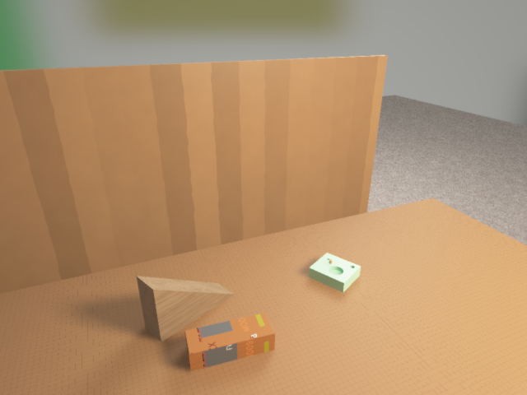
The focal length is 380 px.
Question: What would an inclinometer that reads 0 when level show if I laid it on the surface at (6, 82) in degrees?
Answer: 90°.

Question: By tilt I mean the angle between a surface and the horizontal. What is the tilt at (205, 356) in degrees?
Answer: 90°.

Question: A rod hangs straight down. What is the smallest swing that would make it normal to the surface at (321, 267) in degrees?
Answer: 1°.

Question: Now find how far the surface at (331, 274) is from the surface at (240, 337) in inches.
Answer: 10.2 inches.

